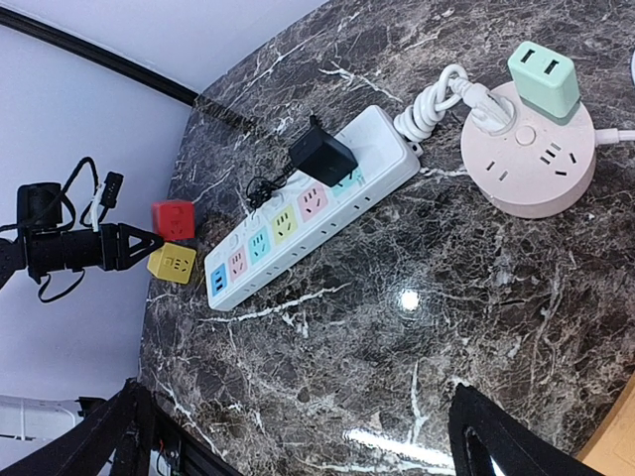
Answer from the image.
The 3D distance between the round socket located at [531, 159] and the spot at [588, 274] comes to 8.5 cm.
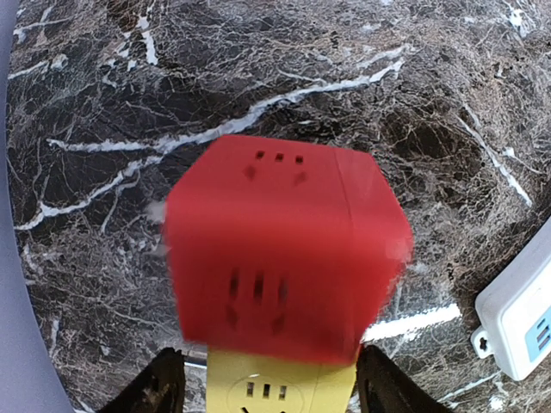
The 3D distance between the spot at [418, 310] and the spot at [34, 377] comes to 30.0 cm.
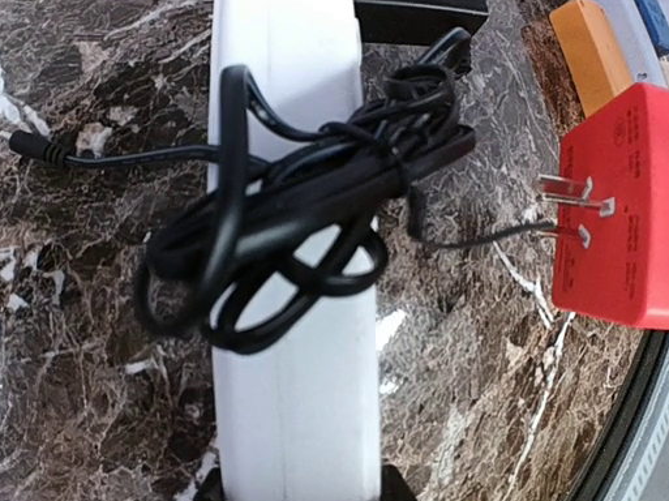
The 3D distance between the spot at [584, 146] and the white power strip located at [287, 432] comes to 11.1 cm.
